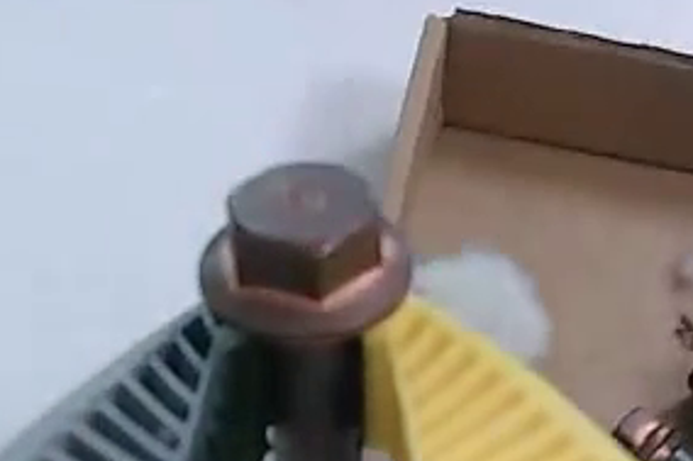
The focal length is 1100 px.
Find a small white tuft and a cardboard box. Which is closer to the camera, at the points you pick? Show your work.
Small white tuft: at (481, 286), depth ≈ 31.5 cm
Cardboard box: at (655, 181), depth ≈ 35.0 cm
Compare the depths: 31.5 < 35.0
Closer: small white tuft
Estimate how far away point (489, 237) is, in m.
0.330
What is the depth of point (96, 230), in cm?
31.3
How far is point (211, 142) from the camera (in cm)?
35.0
